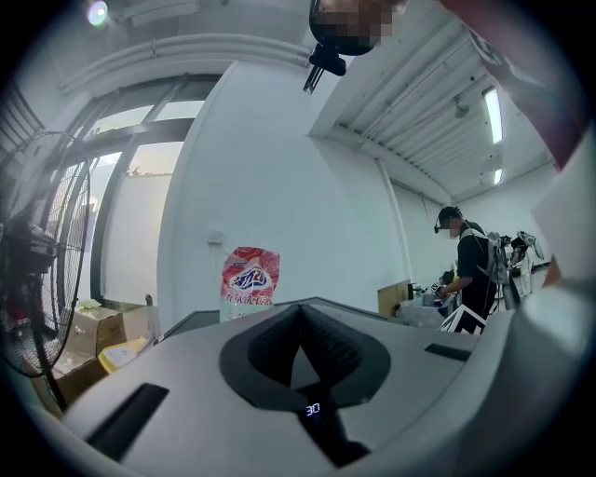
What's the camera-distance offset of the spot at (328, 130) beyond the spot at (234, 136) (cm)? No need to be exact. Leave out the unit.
29

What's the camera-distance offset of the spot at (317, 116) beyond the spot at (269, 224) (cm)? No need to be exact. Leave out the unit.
17

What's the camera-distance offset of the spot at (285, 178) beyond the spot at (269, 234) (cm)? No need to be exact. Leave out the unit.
15

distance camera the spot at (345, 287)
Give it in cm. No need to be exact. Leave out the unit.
113

